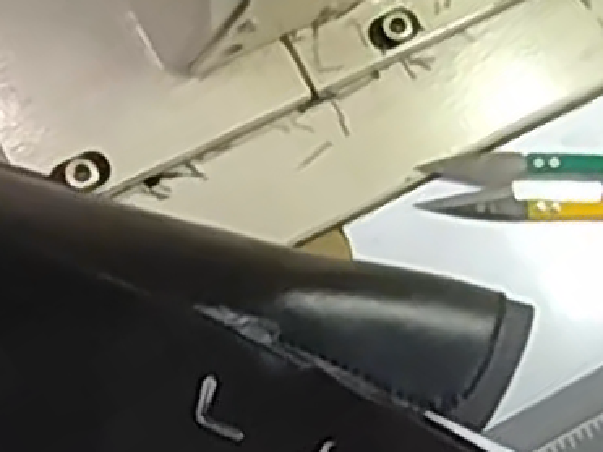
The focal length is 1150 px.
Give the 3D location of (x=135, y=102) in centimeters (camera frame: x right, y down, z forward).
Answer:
(-5.3, -3.9, 37.3)

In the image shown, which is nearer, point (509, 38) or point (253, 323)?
point (253, 323)

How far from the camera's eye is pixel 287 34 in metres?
0.379

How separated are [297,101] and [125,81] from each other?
0.055m

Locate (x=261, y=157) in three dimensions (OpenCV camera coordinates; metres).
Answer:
(-0.013, -0.022, 0.380)

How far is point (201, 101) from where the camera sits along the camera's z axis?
37.6 cm

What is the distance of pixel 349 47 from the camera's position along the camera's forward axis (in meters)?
0.380

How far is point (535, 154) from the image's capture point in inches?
14.88

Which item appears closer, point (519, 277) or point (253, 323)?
point (253, 323)

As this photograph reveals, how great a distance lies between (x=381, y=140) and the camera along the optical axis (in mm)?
383

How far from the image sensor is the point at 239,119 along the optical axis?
1.242 feet

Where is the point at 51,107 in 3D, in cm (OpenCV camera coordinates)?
(-7.9, -3.8, 37.2)

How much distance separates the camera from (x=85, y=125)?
37.1 centimetres

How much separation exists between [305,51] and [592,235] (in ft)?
0.368

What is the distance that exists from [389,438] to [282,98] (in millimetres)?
178

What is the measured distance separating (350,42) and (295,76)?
0.022m

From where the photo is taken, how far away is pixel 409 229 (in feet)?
1.237

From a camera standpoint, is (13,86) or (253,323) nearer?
(253,323)

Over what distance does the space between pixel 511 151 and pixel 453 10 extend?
5.2 centimetres

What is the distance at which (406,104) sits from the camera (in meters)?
0.385
